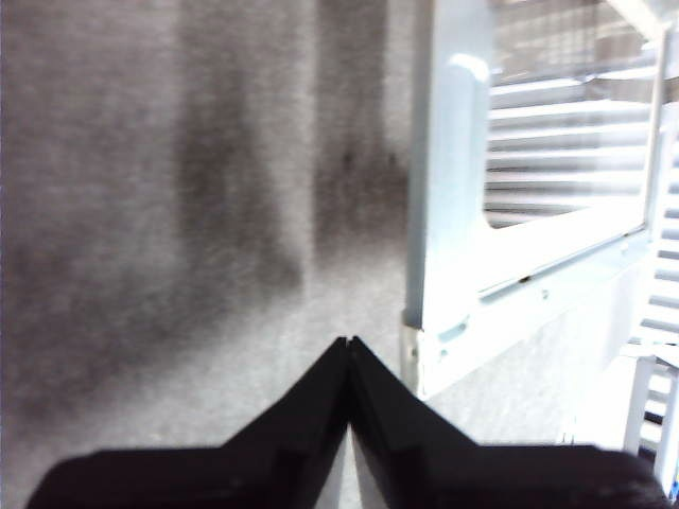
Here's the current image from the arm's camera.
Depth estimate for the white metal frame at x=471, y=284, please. about 0.135 meters
